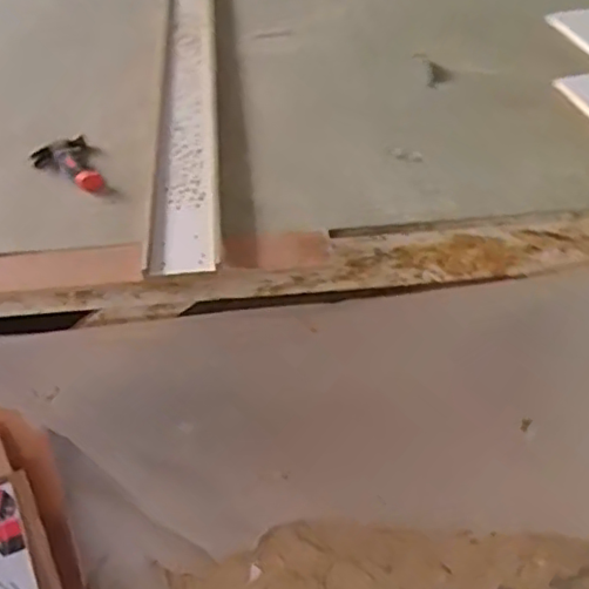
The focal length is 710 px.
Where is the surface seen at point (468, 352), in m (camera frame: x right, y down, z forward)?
(0.344, 0.115, 1.390)

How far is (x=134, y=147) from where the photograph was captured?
1171mm

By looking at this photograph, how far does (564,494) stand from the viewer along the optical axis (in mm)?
1466

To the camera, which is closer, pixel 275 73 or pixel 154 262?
pixel 154 262

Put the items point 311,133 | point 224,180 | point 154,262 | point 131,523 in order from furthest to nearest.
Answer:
point 131,523 > point 311,133 > point 224,180 > point 154,262

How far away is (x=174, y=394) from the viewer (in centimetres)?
131.6

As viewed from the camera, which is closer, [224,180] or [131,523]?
[224,180]

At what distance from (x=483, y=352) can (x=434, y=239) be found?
366 millimetres

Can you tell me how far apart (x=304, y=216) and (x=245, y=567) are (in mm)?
794

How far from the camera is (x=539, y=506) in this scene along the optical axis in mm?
1475

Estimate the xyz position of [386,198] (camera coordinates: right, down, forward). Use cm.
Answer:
(15.3, -15.8, 117.7)

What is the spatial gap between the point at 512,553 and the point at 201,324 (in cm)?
84.2

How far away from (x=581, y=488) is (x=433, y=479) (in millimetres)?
305

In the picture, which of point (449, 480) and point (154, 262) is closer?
point (154, 262)

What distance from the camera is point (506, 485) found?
148.1cm

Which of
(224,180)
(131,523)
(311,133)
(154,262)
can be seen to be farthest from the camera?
(131,523)

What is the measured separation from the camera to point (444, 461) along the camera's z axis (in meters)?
1.472

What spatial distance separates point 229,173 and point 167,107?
21.3 centimetres

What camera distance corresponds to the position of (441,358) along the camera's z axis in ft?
4.550

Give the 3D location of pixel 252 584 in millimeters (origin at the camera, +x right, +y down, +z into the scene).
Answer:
(-87, 604, 1453)

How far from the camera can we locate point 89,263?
3.612 ft

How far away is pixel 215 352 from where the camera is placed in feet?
4.211

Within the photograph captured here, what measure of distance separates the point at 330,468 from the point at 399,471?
0.487 ft
